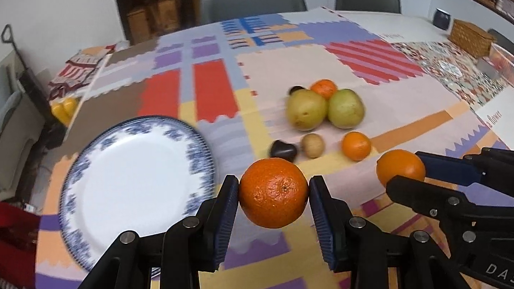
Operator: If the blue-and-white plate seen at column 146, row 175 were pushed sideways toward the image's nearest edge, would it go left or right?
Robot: Left.
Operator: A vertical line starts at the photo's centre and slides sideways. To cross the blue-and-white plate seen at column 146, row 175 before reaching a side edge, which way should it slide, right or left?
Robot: Left.
